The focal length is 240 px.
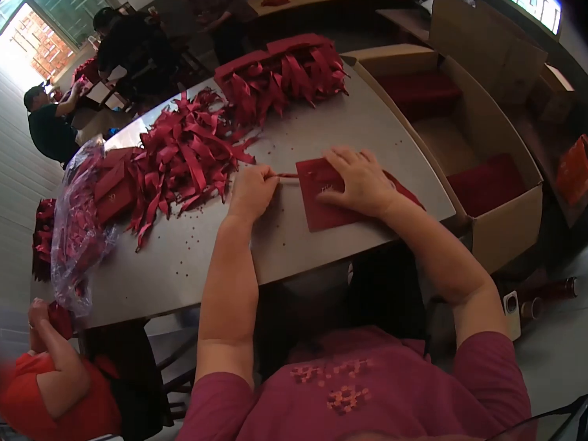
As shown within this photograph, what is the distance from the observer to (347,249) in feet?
1.416

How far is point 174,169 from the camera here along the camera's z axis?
1.619ft

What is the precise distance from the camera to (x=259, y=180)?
40.5 centimetres

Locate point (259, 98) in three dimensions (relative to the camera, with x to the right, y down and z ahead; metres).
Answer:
(-0.077, -0.296, 0.529)

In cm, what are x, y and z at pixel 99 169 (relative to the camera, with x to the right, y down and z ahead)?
(-60.4, -17.6, 56.6)

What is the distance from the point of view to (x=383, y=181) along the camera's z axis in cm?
37.8

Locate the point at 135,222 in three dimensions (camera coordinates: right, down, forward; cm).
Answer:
(-38.3, -0.2, 49.8)

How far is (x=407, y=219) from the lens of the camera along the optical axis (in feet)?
1.129

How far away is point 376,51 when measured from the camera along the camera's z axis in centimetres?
71.4

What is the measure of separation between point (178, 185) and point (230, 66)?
319 millimetres

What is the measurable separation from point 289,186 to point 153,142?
13.96 inches

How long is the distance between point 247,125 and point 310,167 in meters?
0.214

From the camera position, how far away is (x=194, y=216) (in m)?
0.479

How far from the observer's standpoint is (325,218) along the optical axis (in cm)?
42.5

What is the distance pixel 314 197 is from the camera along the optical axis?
42.5cm

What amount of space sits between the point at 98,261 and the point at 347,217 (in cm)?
59.9
